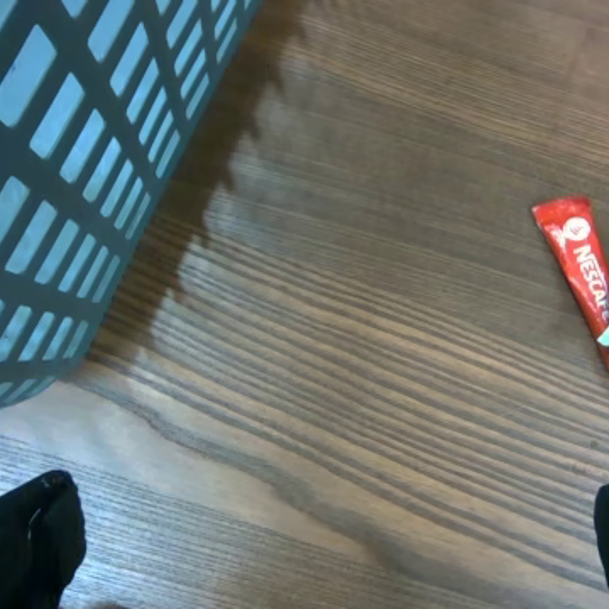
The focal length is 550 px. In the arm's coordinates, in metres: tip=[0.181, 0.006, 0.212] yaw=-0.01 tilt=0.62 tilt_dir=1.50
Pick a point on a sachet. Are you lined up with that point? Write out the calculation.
Sachet: pixel (601, 305)
Going straight down, the gripper lands at: (327, 427)
Error right in the image ~ 0.161 m
Error up in the image ~ 0.073 m
Image right, in the arm's axes = (cos(yaw), sin(yaw)) = (cos(-0.01), sin(-0.01)) = (1.000, -0.010)
Image up, in the arm's axes = (-sin(yaw), cos(yaw)) = (0.010, 1.000)
Move = error right * image right + error up * image up = 0.161 * (1.000, -0.010) + 0.073 * (0.010, 1.000) = (0.162, 0.071) m
Target = tip + move = (0.181, 0.006) + (0.162, 0.071) = (0.343, 0.077) m
Length of the move = sqrt(0.162**2 + 0.071**2) = 0.177 m
Lined up (within 0.02 m)? 0.177 >= 0.02, so no
